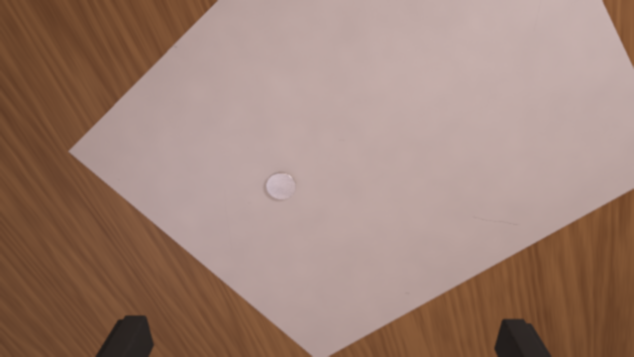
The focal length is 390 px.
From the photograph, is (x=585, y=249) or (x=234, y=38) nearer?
(x=234, y=38)

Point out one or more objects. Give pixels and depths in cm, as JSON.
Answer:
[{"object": "coin", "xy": [281, 185], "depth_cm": 29.9}]

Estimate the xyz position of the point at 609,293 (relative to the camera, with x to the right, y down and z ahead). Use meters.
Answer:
(0.257, 0.100, 0.344)

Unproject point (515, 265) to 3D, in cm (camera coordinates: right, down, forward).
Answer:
(16.8, 7.3, 33.2)

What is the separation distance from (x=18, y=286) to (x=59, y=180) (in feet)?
0.42

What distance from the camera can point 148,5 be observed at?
24.5 cm

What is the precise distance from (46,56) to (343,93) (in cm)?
19.9

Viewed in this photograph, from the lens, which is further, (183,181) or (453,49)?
(183,181)

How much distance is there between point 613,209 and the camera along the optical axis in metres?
0.31

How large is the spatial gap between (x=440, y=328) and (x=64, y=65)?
37.2 centimetres

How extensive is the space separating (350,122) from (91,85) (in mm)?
180

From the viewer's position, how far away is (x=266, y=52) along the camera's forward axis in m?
0.26

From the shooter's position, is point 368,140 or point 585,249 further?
point 585,249

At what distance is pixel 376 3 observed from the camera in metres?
0.24

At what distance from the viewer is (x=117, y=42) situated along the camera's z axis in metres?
0.26

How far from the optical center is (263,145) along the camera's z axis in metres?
0.29

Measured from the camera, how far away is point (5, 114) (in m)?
0.28

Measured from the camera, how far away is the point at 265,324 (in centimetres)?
36.9
